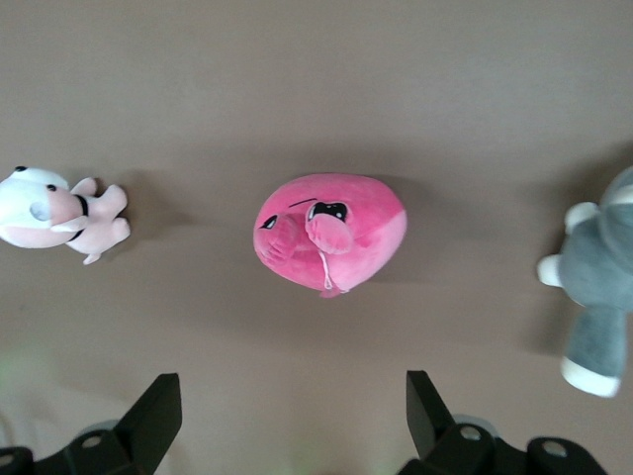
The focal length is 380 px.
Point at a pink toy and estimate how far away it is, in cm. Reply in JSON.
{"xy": [328, 228], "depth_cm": 35.9}
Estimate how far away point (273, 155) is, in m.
0.548
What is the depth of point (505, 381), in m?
0.553
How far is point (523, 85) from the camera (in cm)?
44.4
